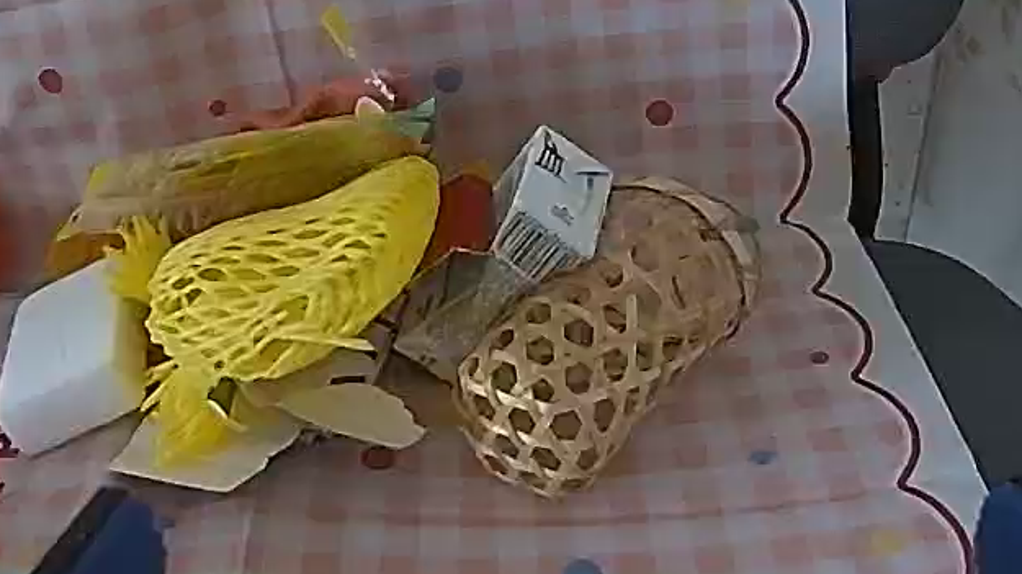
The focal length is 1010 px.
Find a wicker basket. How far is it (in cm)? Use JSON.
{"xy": [581, 354], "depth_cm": 38.5}
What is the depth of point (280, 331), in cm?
34.3
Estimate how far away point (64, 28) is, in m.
0.486
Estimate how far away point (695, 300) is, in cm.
42.8
